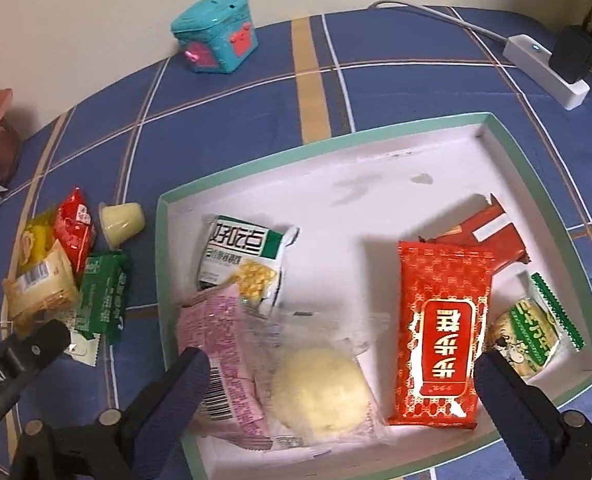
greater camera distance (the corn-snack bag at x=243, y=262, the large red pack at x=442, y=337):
The corn-snack bag.
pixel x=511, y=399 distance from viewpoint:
65 mm.
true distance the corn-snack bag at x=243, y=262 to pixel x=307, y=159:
97 mm.
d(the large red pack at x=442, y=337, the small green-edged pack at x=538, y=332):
70 mm.
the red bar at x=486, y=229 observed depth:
183 mm.
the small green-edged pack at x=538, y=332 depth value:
152 mm.
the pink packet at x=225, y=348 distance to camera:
176 mm.
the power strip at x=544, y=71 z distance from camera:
245 mm.
